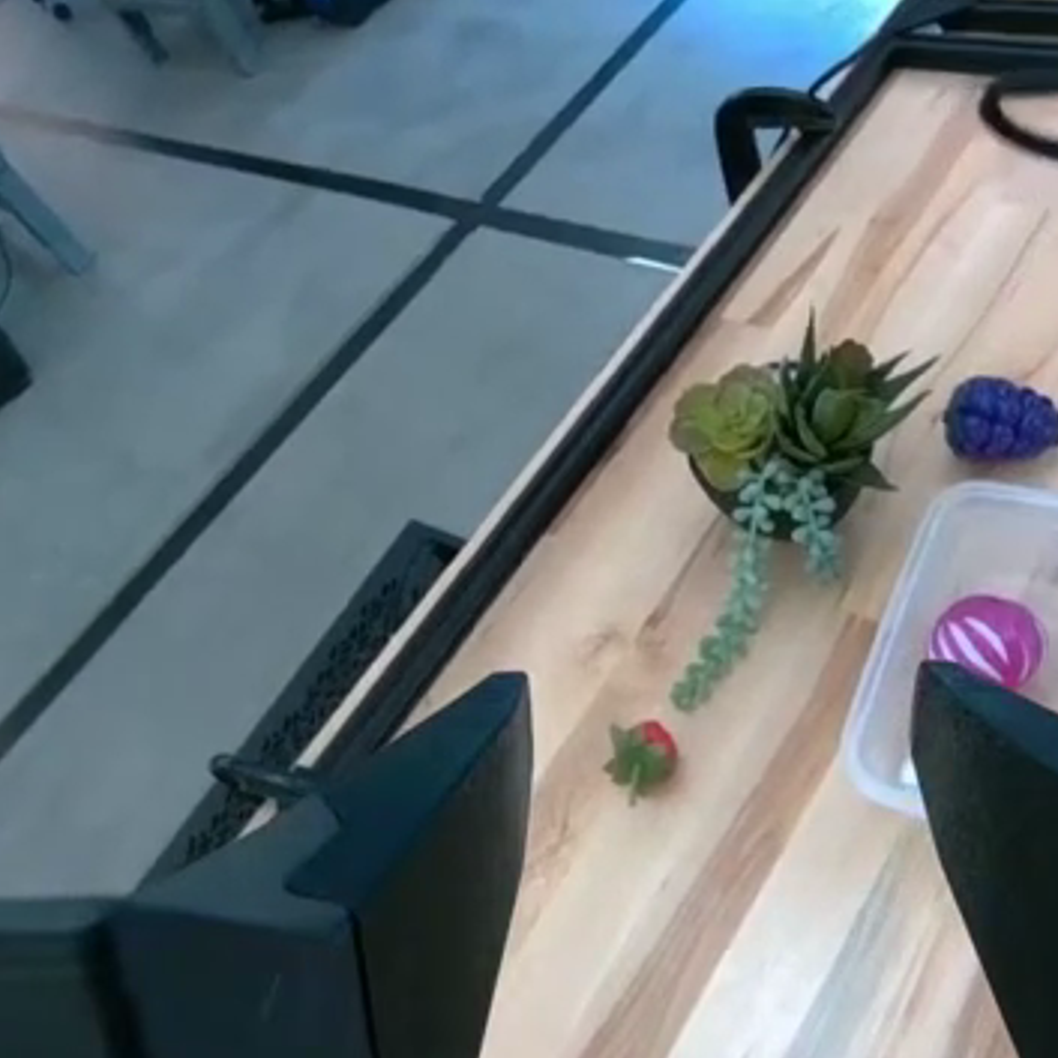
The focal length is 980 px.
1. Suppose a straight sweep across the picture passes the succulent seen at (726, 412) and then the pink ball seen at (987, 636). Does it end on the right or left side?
Right.
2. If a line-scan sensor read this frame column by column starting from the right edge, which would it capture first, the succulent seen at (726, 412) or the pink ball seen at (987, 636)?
The pink ball.
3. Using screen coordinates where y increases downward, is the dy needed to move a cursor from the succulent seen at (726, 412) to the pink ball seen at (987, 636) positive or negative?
Positive.
